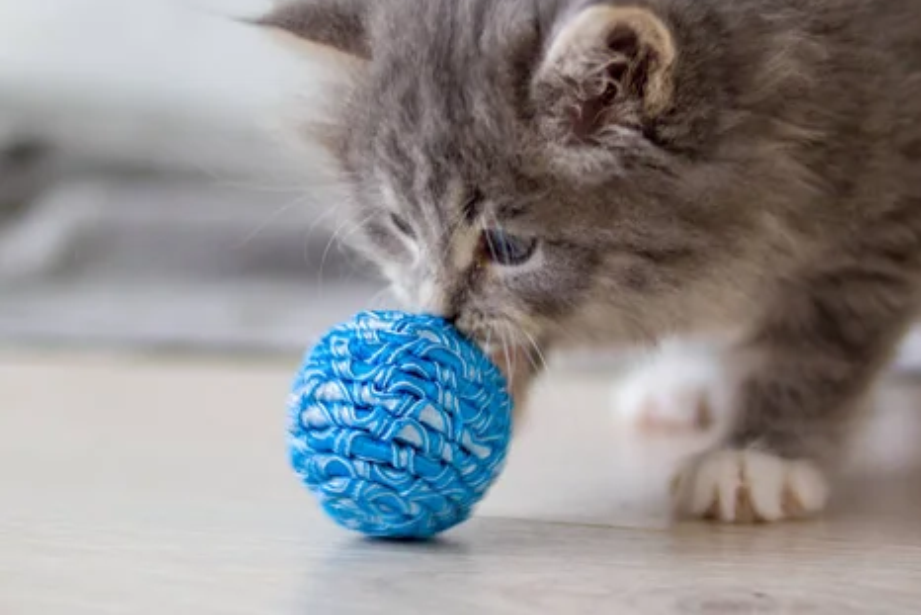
### What's the depth of the blue toy ball in this frame?
The blue toy ball lies at roughly 42.3 cm from the camera.

### distance the kitten @ 694,141 and pixel 813,327
The distance of the kitten @ 694,141 from pixel 813,327 is about 7.6 cm.

### Quick one: depth of the kitten @ 694,141?
Measured from the camera, the kitten @ 694,141 is 45.5 cm away.

### How far does pixel 714,246 lie from the point of view of this shot?
The z-distance from the camera to pixel 714,246 is 46.9 cm.

### So how far away from us is pixel 566,252 in this picture?
The image puts pixel 566,252 at a depth of 45.5 cm.

